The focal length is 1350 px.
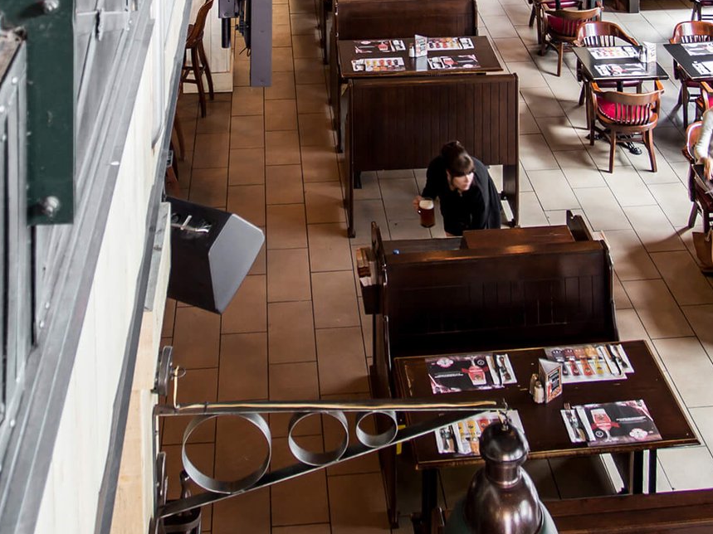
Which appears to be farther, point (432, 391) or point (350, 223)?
point (350, 223)

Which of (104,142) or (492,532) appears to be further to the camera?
(492,532)

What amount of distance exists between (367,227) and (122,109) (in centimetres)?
765

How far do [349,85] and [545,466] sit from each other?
3956 mm

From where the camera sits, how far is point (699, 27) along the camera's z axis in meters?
12.5

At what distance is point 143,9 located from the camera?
133 inches

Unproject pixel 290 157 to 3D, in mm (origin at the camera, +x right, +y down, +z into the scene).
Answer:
(-574, -945, 11699)

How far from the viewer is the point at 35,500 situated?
164 centimetres

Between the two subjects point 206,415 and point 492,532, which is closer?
point 492,532

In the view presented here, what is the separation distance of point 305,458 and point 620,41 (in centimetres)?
976

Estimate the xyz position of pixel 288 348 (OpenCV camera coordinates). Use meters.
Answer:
(-0.43, 0.51, 8.51)

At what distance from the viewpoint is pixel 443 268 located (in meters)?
7.52

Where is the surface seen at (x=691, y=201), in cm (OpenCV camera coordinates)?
(254, -50, 1015)

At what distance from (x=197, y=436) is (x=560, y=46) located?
24.0 ft

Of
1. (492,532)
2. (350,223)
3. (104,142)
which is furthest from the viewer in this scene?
(350,223)

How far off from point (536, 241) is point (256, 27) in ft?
7.06

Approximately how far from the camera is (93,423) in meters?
2.89

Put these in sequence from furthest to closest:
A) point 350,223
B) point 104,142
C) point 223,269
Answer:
point 350,223 → point 223,269 → point 104,142

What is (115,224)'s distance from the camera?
3.32m

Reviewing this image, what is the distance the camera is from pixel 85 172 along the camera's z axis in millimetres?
2085

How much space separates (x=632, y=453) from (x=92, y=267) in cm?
471

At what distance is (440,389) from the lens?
658 centimetres

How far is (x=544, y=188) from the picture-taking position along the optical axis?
10.9 m
